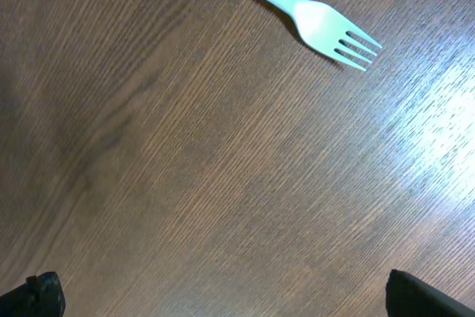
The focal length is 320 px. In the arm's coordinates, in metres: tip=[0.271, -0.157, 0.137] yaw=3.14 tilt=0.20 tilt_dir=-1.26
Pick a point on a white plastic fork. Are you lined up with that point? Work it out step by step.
White plastic fork: pixel (325, 28)
Spot straight below the gripper: (230, 173)
Error right in the image ≈ 0.060 m
Error up in the image ≈ 0.098 m
Image right, in the arm's axes = (cos(yaw), sin(yaw)) = (cos(3.14), sin(3.14)) = (-1.000, 0.002)
Image up, in the arm's axes = (-sin(yaw), cos(yaw)) = (-0.002, -1.000)
Move = error right × image right + error up × image up = 0.060 × (-1.000, 0.002) + 0.098 × (-0.002, -1.000) = (-0.060, -0.098) m
Goal = tip + move = (0.271, -0.157) + (-0.060, -0.098) = (0.211, -0.255) m
Length of the move = √((-0.060)² + (-0.098)²) = 0.115 m
Lined up (within 0.02 m)? 0.115 ≥ 0.02, so no
